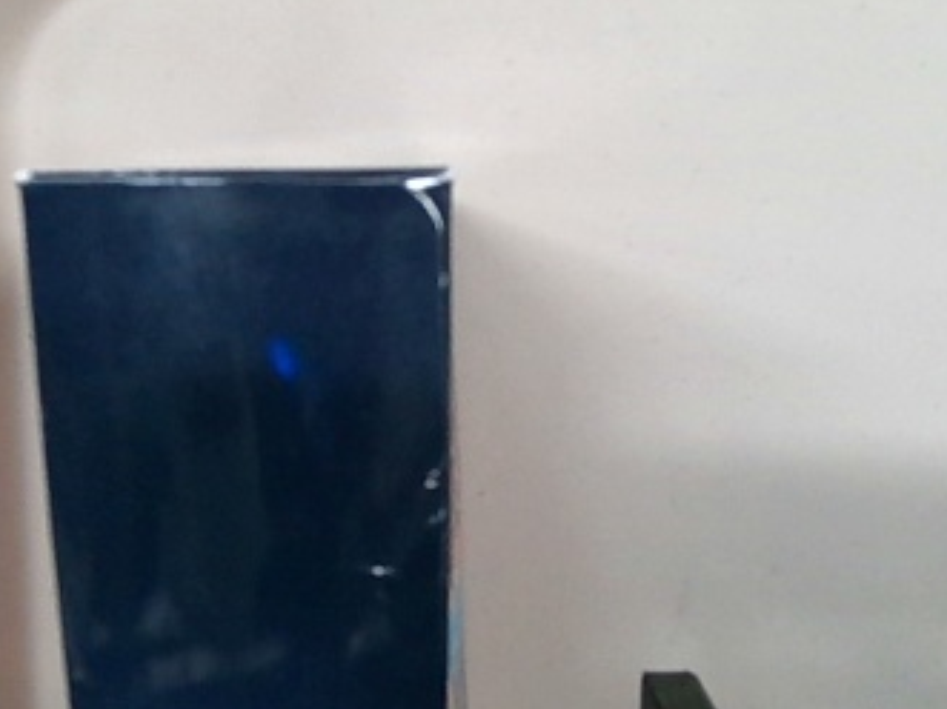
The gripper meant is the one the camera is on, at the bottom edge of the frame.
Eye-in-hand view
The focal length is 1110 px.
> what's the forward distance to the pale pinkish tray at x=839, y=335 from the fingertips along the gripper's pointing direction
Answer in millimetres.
Roughly 56 millimetres.
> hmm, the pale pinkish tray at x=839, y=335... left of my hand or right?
My answer: right.
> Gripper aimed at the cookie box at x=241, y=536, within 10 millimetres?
no
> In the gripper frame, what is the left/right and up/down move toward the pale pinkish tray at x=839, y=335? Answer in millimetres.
The gripper should go 99 millimetres right and 41 millimetres up.
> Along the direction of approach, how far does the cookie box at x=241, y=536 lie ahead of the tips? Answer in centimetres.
About 0.6 centimetres.
